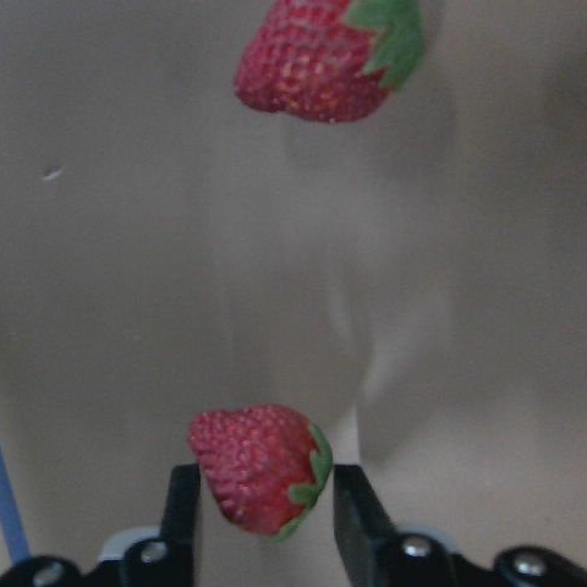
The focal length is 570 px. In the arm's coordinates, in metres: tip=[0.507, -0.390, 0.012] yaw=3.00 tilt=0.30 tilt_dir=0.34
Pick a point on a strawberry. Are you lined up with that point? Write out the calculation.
Strawberry: at (265, 459)
Where the gripper would land: (266, 499)
Gap right in the image ≈ 0.004 m
Gap up in the image ≈ 0.022 m
Image right, in the arm's axes = (cos(yaw), sin(yaw)) = (cos(3.00), sin(3.00)) = (-0.990, 0.141)
Image up, in the arm's axes = (-sin(yaw), cos(yaw)) = (-0.141, -0.990)
Move = gap right × image right + gap up × image up = 0.004 × (-0.990, 0.141) + 0.022 × (-0.141, -0.990) = (-0.007, -0.021) m
Target = tip + move = (0.507, -0.390) + (-0.007, -0.021) = (0.500, -0.411) m
Length of the move = √((-0.007)² + (-0.021)²) = 0.022 m
Lined up (within 0.02 m)? 0.022 ≥ 0.02, so no
